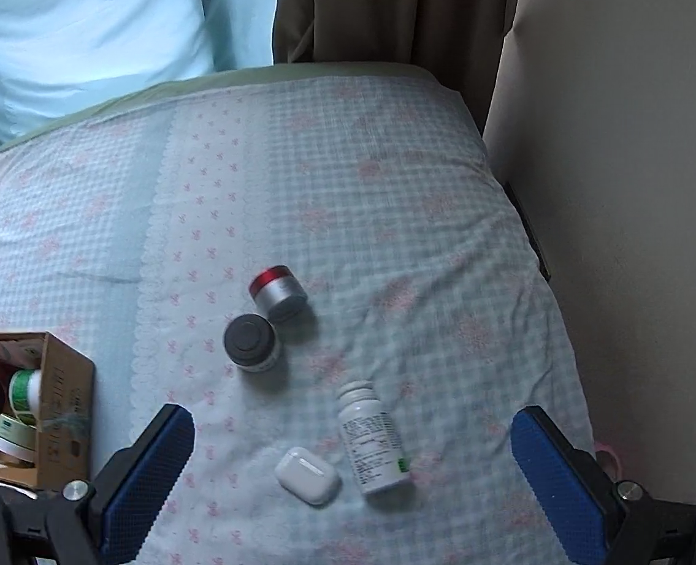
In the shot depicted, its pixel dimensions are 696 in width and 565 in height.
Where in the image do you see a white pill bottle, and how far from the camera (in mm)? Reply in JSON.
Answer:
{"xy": [374, 438], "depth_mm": 312}

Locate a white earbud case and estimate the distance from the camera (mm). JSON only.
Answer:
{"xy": [306, 475], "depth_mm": 321}

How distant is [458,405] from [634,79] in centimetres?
49.8

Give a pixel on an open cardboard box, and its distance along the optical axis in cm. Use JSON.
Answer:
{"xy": [63, 404], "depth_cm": 30.3}

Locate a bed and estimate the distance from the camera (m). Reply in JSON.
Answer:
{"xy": [411, 177], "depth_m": 0.522}

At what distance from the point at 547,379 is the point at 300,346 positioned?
0.929ft

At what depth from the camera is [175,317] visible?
1.373ft

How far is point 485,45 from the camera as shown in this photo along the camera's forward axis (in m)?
0.631

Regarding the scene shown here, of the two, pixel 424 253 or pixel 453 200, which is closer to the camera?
pixel 424 253

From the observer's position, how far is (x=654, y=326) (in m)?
0.379

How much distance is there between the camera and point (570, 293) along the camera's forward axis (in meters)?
0.580

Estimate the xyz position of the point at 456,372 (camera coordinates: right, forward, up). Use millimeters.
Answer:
(116, 383, -96)

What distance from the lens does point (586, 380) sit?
0.527m

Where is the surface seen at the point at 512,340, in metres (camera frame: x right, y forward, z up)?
(0.189, 0.400, -0.065)

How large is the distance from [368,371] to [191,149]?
451 millimetres

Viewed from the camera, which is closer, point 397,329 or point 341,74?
point 397,329

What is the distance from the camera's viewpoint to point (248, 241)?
1.533 feet

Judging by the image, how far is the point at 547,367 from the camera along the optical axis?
0.382 metres

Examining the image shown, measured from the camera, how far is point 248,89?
62.6cm

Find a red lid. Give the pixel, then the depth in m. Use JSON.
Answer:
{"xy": [272, 276], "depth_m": 0.391}

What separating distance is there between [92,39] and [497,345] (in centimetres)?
116.2

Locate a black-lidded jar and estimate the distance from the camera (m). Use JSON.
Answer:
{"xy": [251, 343], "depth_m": 0.358}

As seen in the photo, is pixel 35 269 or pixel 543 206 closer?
pixel 35 269
